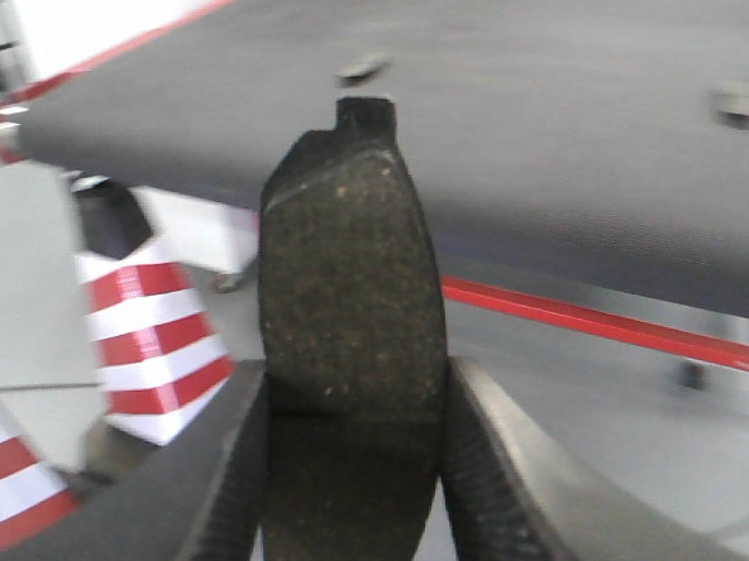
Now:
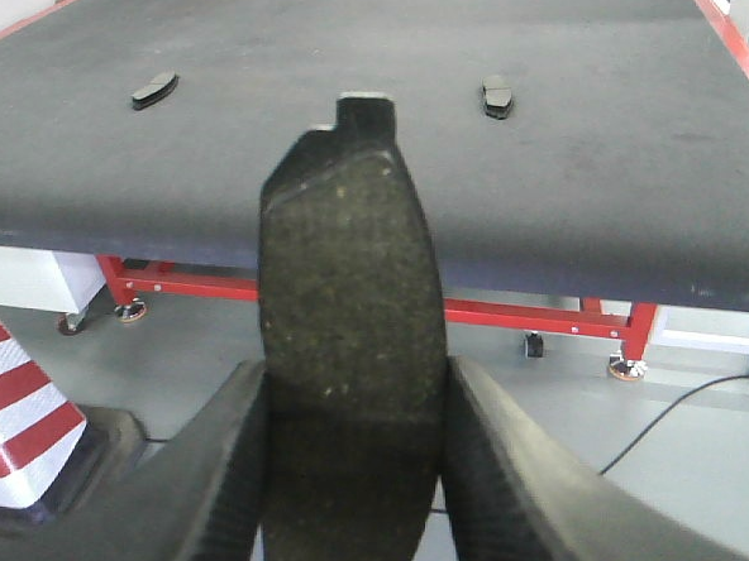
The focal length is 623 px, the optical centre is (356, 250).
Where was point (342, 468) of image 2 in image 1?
moved
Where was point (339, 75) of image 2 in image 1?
[555, 68]
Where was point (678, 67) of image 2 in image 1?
out of view
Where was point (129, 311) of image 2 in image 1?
hidden
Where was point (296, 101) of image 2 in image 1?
[509, 93]
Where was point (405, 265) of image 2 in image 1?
moved
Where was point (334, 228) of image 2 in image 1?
moved
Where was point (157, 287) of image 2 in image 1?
hidden
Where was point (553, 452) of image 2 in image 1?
on the gripper
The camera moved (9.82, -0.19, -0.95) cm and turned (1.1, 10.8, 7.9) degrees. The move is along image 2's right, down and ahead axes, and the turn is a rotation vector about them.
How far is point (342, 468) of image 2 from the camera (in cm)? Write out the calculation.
Same point in image 1: it moved, so can't triangulate
Depth by eye ≈ 12.0 cm
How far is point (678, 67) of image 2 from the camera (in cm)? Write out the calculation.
Same point in image 1: out of view, so can't triangulate
Depth by eye ≈ 85.2 cm
